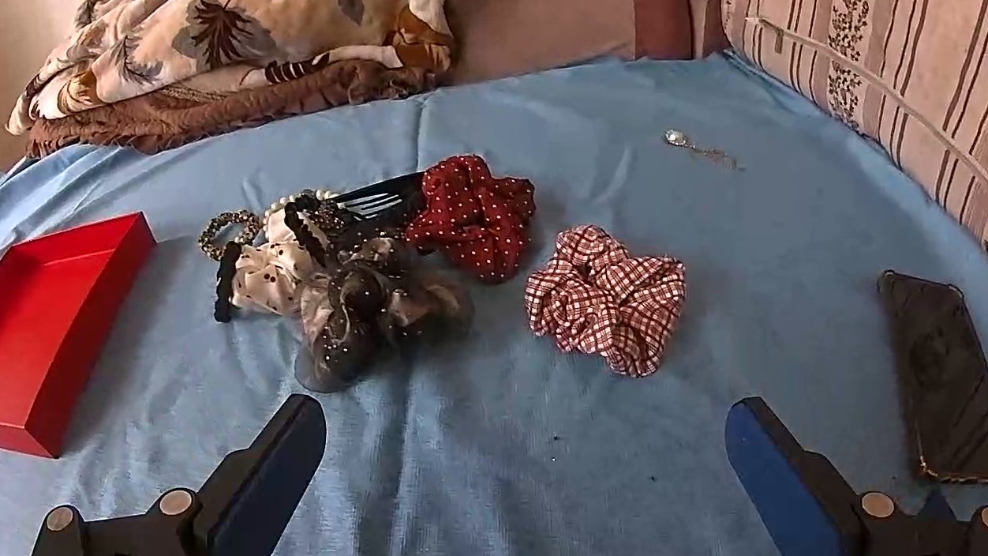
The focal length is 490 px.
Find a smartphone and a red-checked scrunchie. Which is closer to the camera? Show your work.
Smartphone: at (930, 384), depth: about 19.8 cm
Red-checked scrunchie: at (606, 302), depth: about 23.3 cm
Depths: 19.8 < 23.3
Closer: smartphone
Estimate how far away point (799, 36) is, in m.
0.45
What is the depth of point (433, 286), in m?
0.27
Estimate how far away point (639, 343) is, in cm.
23.5
